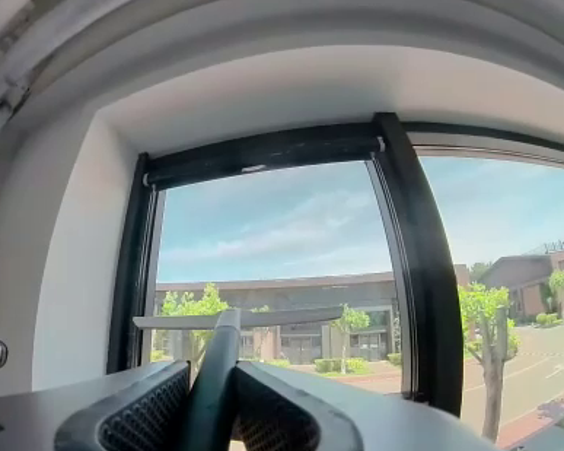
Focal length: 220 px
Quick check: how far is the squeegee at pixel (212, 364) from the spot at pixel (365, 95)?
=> 832 millimetres.
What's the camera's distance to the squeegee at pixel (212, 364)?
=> 96 millimetres.
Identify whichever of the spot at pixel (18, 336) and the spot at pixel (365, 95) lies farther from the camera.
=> The spot at pixel (365, 95).
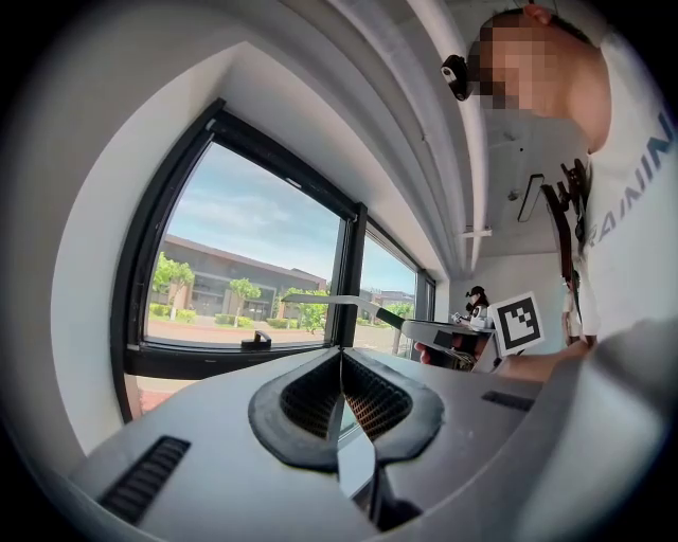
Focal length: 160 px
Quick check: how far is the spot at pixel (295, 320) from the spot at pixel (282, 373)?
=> 720 millimetres.
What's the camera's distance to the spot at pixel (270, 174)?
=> 641 millimetres.
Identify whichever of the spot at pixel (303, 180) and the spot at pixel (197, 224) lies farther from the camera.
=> The spot at pixel (303, 180).
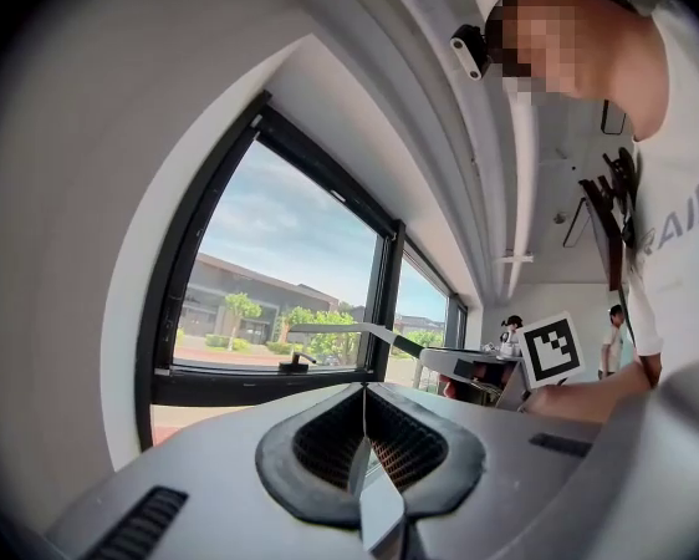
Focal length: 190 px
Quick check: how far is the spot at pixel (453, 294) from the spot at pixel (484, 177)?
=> 1760 millimetres.
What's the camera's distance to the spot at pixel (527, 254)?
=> 1373 millimetres.
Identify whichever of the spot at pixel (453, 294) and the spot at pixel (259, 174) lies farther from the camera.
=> The spot at pixel (453, 294).
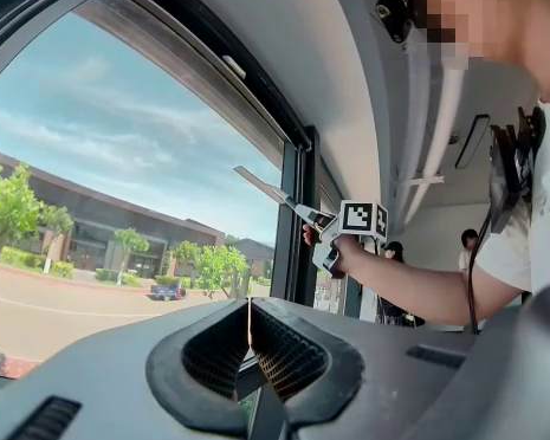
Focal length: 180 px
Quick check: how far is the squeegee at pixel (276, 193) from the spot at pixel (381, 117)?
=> 912 millimetres.
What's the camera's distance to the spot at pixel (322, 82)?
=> 521 millimetres.
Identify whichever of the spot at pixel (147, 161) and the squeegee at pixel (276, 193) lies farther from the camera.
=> The squeegee at pixel (276, 193).
